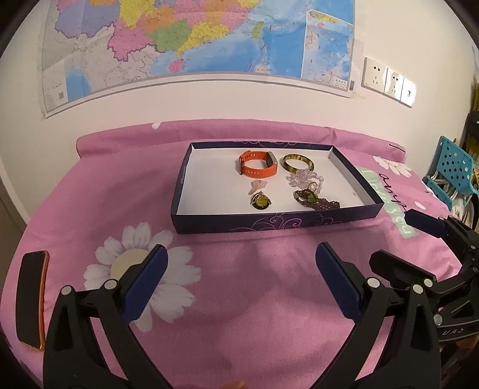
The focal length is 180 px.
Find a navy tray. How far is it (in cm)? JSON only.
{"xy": [269, 223], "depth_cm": 20.8}
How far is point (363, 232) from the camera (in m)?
0.22
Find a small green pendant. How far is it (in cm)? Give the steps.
Pixel: (260, 201)
Edge pixels: (253, 194), (266, 208)
Size in pixels = √((266 - 253)² + (208 - 194)²) = 19 px
Real size ≈ 2.5 cm
Depth = focal length × real size / size in pixels = 180 × 2.5 / 19 = 23.7 cm
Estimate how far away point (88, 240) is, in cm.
17.6
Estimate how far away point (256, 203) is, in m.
0.24
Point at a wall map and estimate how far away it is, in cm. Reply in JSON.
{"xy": [194, 39], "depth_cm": 27.7}
